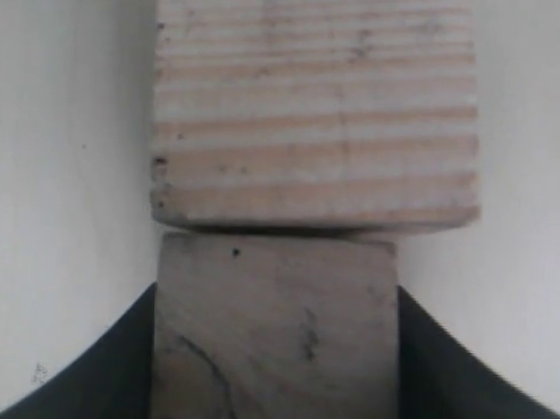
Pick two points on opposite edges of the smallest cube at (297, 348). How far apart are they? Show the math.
True size ≈ 3.7 cm
Endpoints: (153, 348), (398, 348)
Apparent size = 398 − 153 = 245 px
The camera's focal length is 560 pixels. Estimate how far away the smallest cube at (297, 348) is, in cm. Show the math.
Distance from the camera = focal length × true size ÷ apparent size = 560 × 3.7 ÷ 245 = 8.5 cm
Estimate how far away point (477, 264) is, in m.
0.134
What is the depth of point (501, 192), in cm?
13.5
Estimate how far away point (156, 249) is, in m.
0.140
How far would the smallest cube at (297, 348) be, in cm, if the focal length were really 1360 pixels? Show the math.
Distance from the camera = focal length × true size ÷ apparent size = 1360 × 3.7 ÷ 245 = 20.5 cm
